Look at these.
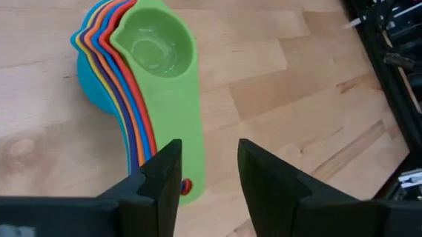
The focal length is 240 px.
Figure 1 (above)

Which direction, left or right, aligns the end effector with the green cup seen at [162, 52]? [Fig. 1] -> Should be left.
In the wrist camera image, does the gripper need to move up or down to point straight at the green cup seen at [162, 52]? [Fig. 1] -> It has to go up to point at the green cup seen at [162, 52].
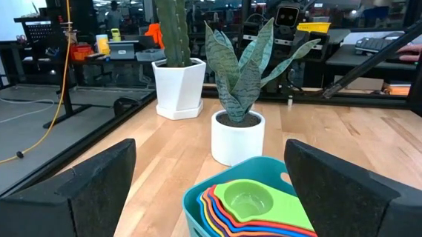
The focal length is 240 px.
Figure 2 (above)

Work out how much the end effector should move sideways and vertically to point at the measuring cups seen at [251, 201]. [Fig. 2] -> Go 6.1cm to the right and 13.4cm down.
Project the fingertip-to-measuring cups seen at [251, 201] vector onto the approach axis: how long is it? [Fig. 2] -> 11.6cm.
